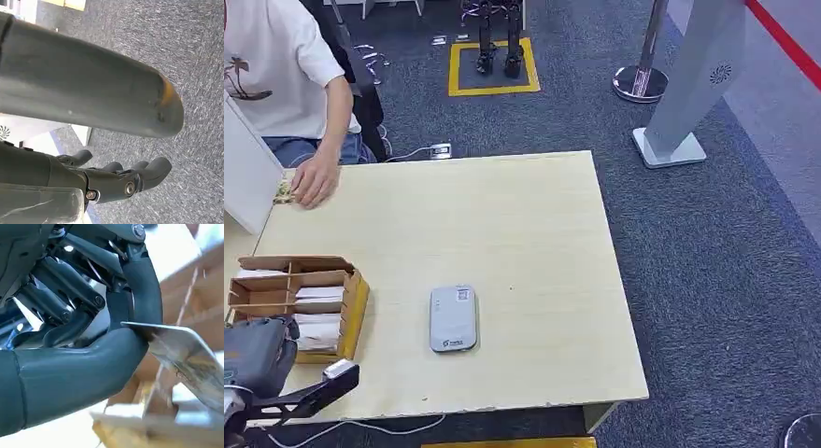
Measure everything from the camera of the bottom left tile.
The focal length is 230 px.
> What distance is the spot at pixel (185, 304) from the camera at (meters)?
About 0.217 m from the camera.
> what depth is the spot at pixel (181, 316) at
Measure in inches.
That's 8.3 in.
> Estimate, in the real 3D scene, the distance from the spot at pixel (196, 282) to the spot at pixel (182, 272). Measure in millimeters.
It's about 33 mm.
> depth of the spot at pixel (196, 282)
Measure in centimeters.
21.7 cm or so.
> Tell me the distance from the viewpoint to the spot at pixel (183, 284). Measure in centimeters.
Estimated at 24.9 cm.
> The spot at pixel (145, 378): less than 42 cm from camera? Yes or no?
yes
